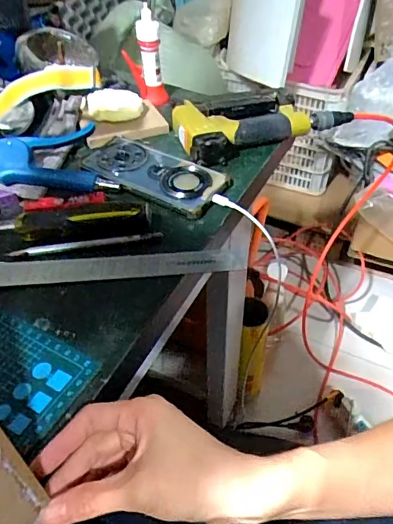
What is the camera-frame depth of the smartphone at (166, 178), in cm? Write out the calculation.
Edges: (89, 152), (212, 198)
Actual size across the line of sight ≈ 15.2 cm
Size in the image = sqrt((212 - 89)^2 + (198 - 152)^2) = 131 px
Focal length ≈ 450 px
Distance from the camera = focal length * actual size / size in the image = 450 * 15.2 / 131 = 52.2 cm
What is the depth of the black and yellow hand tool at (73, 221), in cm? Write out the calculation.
Edges: (14, 227), (145, 213)
Actual size across the line of sight ≈ 13.1 cm
Size in the image = sqrt((145 - 14)^2 + (227 - 213)^2) = 132 px
Distance from the camera = focal length * actual size / size in the image = 450 * 13.1 / 132 = 44.7 cm
